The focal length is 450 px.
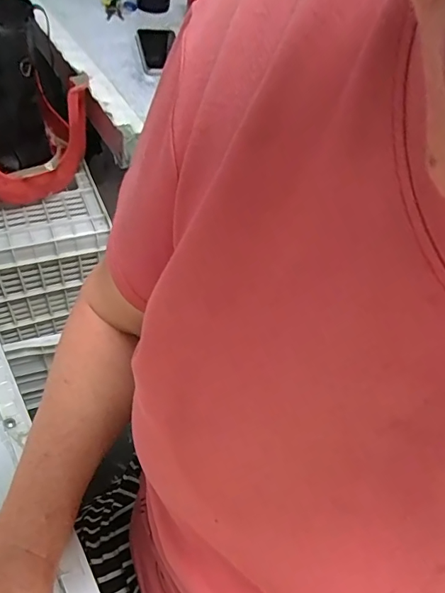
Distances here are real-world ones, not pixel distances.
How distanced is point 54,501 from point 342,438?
233mm

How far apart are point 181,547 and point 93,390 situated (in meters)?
0.147

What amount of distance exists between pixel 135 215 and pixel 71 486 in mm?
208

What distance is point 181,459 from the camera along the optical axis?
0.235 metres

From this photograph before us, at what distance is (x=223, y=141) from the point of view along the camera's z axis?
8.60 inches

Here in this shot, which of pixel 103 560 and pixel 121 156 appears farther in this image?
pixel 121 156

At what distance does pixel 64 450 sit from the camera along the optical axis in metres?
0.326

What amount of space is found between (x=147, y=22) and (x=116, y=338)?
0.897 metres

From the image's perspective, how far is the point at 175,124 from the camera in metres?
0.239

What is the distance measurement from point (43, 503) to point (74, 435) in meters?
0.056

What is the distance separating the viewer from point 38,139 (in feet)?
2.950

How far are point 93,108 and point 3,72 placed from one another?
0.151 metres

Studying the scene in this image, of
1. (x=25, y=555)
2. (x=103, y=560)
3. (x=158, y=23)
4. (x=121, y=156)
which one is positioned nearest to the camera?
(x=25, y=555)

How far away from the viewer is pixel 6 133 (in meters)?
0.834

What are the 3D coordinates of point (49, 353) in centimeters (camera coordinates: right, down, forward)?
(-38.1, 13.2, 94.4)

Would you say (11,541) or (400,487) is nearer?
(400,487)

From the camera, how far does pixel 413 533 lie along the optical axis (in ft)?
0.581

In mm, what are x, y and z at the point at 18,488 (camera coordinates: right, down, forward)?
(-161, 151, 315)

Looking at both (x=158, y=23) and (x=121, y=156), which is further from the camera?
(x=158, y=23)

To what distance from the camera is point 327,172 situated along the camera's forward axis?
184 millimetres

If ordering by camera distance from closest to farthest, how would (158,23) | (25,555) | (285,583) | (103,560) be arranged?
1. (285,583)
2. (25,555)
3. (103,560)
4. (158,23)

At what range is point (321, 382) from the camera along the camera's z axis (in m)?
0.192

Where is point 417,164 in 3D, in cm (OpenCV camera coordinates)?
(6.1, -3.9, 16.4)
